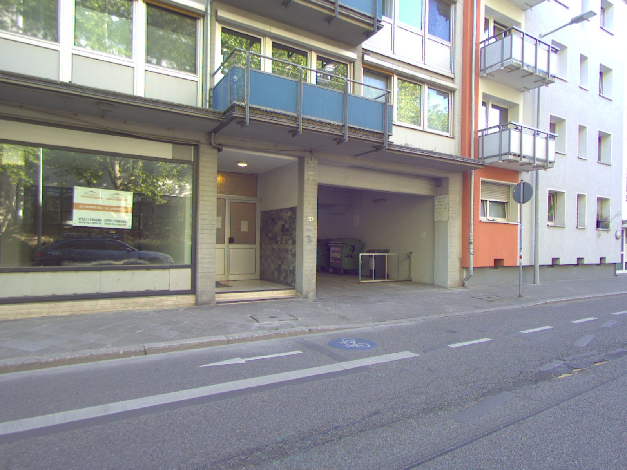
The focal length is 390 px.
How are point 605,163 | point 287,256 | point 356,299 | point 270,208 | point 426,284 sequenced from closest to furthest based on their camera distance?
point 356,299, point 287,256, point 270,208, point 426,284, point 605,163

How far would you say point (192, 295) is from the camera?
812 centimetres

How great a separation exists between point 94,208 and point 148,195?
6246 millimetres

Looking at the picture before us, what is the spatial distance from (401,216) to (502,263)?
3858mm

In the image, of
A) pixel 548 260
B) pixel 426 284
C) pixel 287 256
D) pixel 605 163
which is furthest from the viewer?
pixel 605 163

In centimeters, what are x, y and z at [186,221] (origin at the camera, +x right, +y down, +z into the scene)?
(-287, -30, 863)

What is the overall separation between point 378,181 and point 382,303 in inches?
154

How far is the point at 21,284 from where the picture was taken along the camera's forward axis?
6544mm

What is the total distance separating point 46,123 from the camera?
266 inches

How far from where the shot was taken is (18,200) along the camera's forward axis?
10786 mm

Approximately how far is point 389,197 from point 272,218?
5.31 metres

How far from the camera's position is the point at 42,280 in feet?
22.0

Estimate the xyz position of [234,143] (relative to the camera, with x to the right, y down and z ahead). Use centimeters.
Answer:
(-175, -194, 850)

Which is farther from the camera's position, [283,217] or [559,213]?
[559,213]

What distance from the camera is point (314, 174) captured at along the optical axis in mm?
10278

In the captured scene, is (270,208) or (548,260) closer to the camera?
(270,208)

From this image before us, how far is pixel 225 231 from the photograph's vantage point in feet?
35.9

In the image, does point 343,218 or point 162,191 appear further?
point 343,218

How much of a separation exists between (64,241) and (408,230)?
16295 mm

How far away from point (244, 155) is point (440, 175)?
6421mm

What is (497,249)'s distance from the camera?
43.9 ft

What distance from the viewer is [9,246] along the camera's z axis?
10.5 m

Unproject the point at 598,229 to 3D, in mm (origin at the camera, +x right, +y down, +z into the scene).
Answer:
(12357, -239, 17165)
